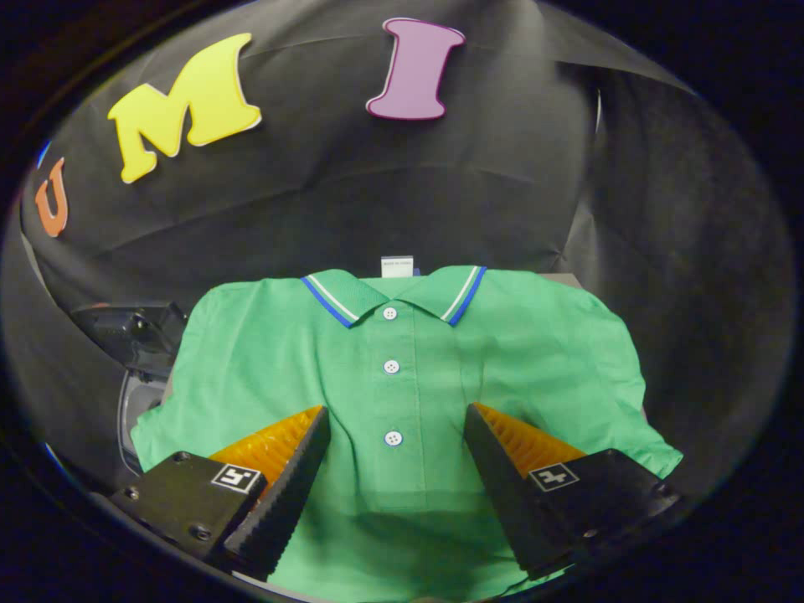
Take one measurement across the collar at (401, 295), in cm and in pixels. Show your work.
Actual size ≈ 10.9 cm
Opposite edges: (315, 297), (474, 295)
Size in pixels = √((474 - 315)² + (297 - 295)²) = 159 px
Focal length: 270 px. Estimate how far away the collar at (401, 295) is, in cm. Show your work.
Distance = focal length · actual size / size in pixels = 270 · 10.9 / 159 = 18.5 cm
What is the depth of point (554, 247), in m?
0.574
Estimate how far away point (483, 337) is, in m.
0.158
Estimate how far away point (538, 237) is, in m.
0.562
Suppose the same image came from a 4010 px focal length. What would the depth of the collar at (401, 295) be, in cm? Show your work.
Distance = focal length · actual size / size in pixels = 4010 · 10.9 / 159 = 274.9 cm
